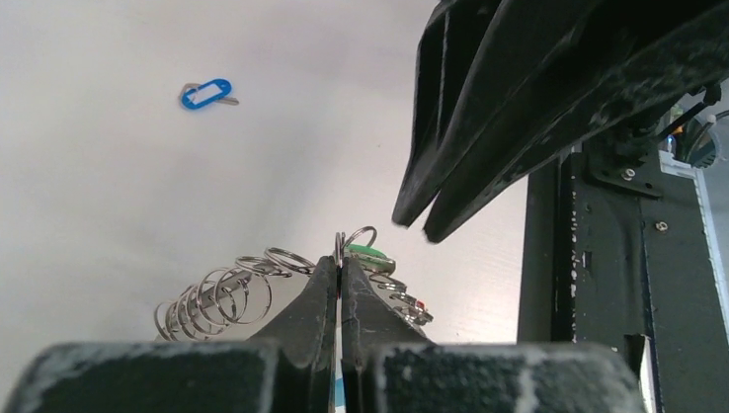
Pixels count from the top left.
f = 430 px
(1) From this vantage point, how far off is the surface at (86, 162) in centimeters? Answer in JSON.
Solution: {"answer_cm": 33.5}
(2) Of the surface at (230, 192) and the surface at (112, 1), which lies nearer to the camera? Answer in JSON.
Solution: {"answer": "surface at (230, 192)"}
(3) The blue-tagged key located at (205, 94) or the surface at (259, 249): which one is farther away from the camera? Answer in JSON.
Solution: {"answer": "blue-tagged key located at (205, 94)"}
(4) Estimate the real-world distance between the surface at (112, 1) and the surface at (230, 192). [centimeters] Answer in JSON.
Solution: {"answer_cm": 27.8}
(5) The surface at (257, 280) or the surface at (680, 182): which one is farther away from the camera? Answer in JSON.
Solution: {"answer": "surface at (680, 182)"}
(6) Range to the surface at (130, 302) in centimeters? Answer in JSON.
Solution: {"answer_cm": 28.3}
